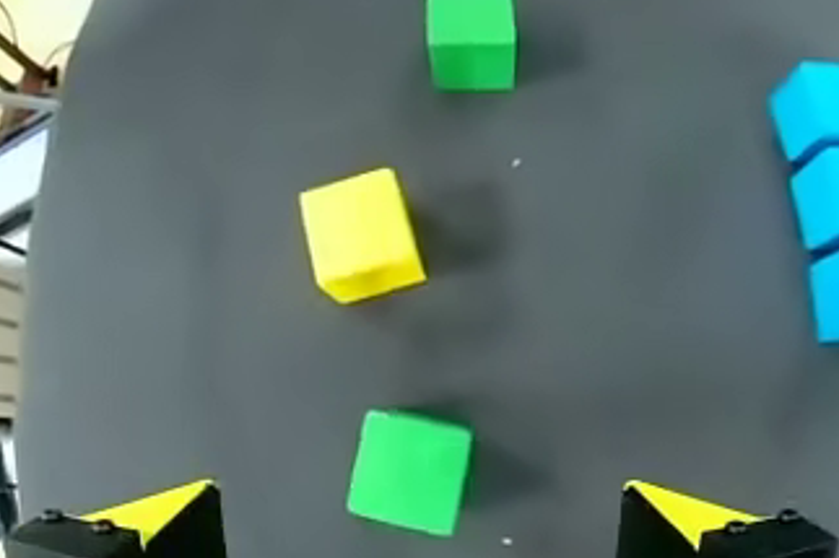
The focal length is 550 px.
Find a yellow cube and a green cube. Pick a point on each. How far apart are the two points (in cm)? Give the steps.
Yellow cube: at (357, 224), depth ≈ 15.8 cm
Green cube: at (414, 458), depth ≈ 14.3 cm
Difference in the image plane ≈ 6.7 cm
Depth difference = 15.8 - 14.3 = 1.5 cm
Straight-line distance = √(difference in the image plane² + depth difference²) = √(6.7² + 1.5²) = 6.9 cm
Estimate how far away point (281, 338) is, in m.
0.186
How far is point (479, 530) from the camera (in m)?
0.166
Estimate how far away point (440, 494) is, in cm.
14.1
